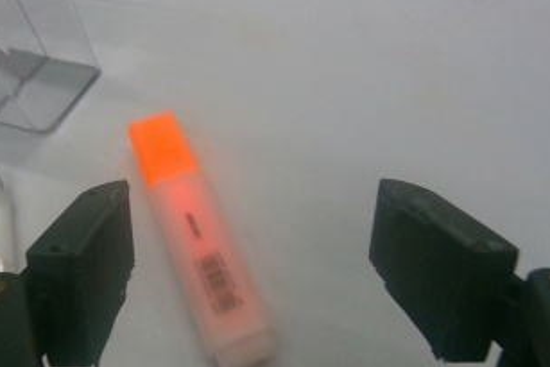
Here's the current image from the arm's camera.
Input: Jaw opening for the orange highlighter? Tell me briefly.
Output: Something like 0.023 meters.
